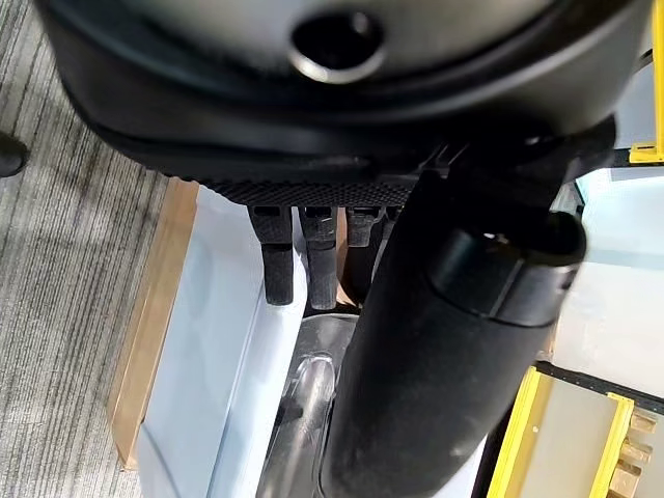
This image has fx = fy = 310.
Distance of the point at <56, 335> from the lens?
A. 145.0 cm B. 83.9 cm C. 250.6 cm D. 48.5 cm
D
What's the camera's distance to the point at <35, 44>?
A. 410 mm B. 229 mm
A
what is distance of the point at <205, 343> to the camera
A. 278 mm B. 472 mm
A
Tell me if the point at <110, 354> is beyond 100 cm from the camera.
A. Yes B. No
B
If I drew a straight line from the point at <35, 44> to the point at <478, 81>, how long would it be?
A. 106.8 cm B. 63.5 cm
B
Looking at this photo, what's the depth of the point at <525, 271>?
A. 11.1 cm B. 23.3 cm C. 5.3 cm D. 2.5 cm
C
